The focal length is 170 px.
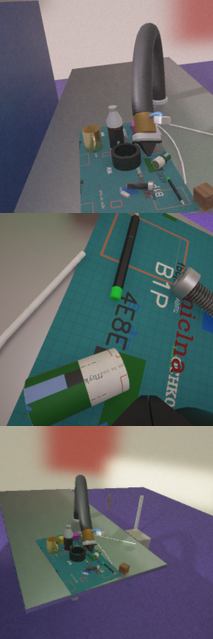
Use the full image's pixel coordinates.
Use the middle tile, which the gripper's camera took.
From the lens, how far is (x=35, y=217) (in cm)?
17.7

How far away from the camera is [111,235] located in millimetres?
185

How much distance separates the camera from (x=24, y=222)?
0.173 metres

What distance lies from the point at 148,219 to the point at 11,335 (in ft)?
0.618

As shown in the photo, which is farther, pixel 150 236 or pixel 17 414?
pixel 150 236

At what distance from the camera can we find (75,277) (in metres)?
0.165

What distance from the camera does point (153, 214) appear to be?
20.4 cm

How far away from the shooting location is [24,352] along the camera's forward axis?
0.142 m

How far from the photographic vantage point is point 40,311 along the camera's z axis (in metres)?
0.152

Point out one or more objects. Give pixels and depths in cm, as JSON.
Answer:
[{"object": "pencil", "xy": [125, 258], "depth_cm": 16.8}, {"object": "battery", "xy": [74, 387], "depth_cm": 10.9}, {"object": "bolt", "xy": [205, 299], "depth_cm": 15.5}]

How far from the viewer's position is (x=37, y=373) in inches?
5.46

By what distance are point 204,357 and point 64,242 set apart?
0.180 meters

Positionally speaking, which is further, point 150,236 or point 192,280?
point 150,236

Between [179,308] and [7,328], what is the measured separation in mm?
157

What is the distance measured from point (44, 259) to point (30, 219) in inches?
1.77

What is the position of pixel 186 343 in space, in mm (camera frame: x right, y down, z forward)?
(81, 25, 163)

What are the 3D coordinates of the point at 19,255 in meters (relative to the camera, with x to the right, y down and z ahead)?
(-0.075, -0.056, 0.163)
